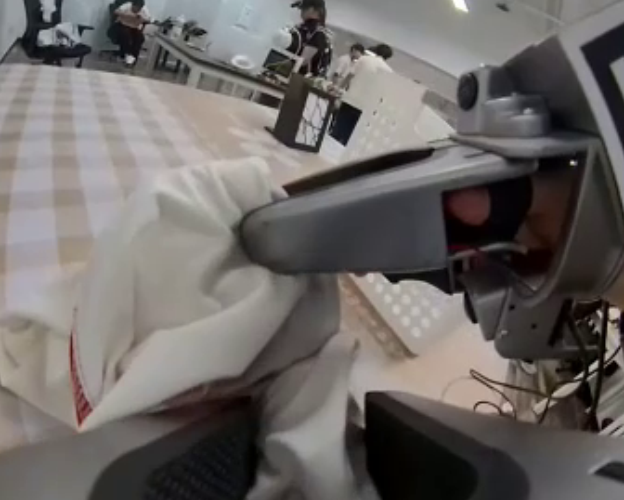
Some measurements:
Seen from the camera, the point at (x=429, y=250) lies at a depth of 90 millimetres.
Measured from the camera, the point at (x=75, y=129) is 292 millimetres away.
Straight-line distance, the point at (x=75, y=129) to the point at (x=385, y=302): 461 millimetres.
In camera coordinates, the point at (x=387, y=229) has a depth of 90 millimetres.
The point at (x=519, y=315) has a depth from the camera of 109 millimetres.
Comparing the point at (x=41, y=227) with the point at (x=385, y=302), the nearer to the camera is the point at (x=41, y=227).
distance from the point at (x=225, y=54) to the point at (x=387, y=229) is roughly 2028 millimetres
